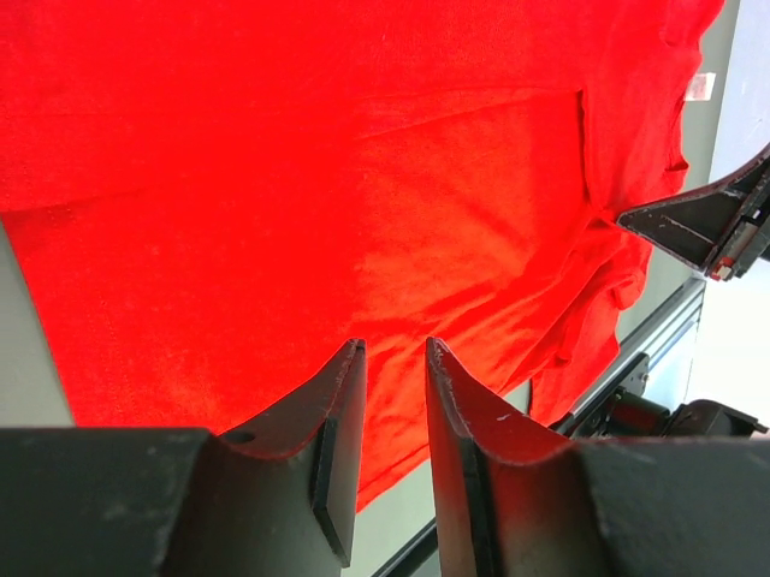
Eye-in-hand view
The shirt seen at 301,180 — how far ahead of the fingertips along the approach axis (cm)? 11.1
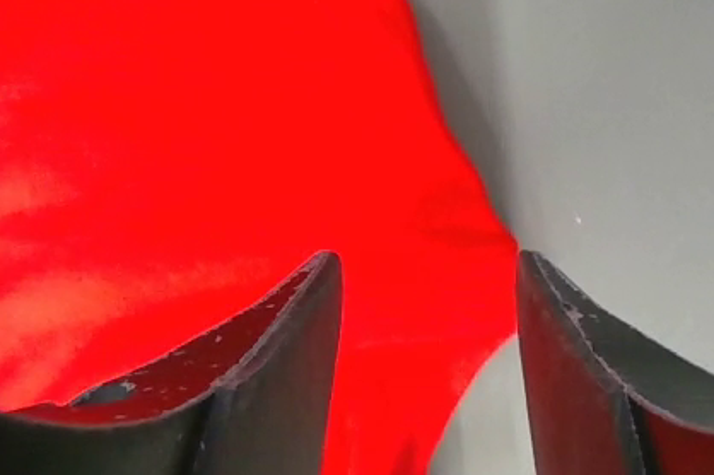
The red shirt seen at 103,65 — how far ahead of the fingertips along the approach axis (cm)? 5.9
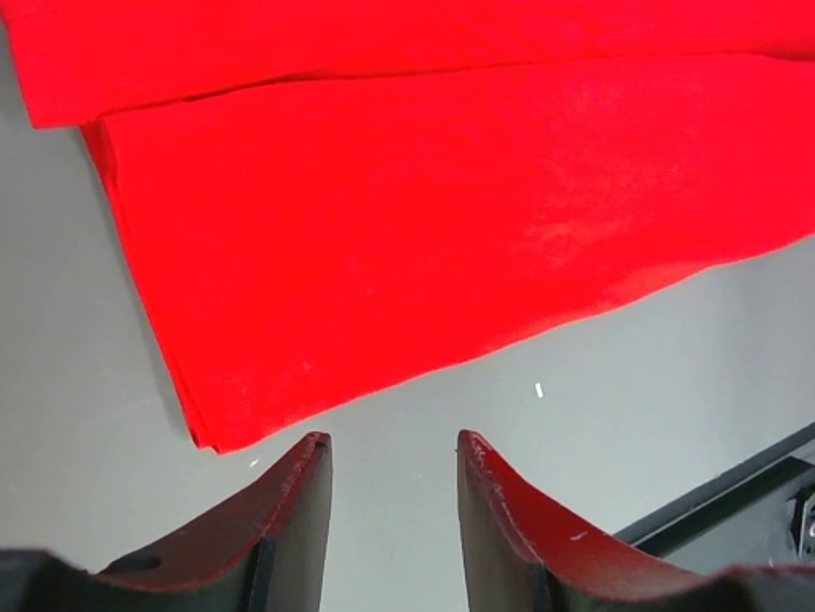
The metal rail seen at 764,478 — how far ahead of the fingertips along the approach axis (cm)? 13.8
